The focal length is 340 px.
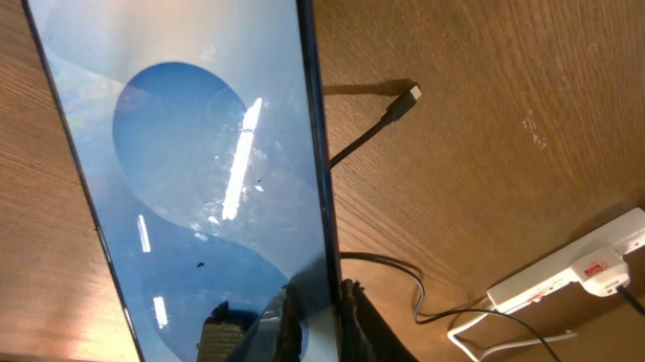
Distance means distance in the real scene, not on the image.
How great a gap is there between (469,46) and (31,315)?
1.300 feet

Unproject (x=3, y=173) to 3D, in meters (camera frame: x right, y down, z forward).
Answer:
(-0.184, -0.004, 0.193)

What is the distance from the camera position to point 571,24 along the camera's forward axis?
0.701 ft

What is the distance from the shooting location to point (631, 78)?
25.7 centimetres

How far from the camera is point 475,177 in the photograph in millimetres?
293

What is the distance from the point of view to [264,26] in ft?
0.196

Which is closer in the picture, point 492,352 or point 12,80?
point 12,80

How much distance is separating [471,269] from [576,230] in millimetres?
135

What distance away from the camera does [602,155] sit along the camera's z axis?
31.5 centimetres

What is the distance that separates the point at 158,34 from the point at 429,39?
174 millimetres

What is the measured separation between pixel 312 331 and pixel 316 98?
1.79 inches

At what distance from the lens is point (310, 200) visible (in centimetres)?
7.2

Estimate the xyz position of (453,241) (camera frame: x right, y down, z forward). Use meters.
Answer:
(0.138, 0.063, 0.356)

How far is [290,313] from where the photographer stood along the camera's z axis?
0.229 ft

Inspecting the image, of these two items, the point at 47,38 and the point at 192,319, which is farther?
the point at 192,319

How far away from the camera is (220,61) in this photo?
6.2cm

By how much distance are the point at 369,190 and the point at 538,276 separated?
0.312m

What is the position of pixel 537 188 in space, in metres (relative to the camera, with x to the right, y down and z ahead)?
(0.209, 0.008, 0.328)

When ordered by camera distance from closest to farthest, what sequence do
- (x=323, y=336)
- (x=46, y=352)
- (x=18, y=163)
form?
(x=323, y=336)
(x=18, y=163)
(x=46, y=352)

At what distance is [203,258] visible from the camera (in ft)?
0.263

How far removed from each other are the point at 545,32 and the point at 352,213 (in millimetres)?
183

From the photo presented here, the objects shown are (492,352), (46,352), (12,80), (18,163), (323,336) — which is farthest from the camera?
(492,352)
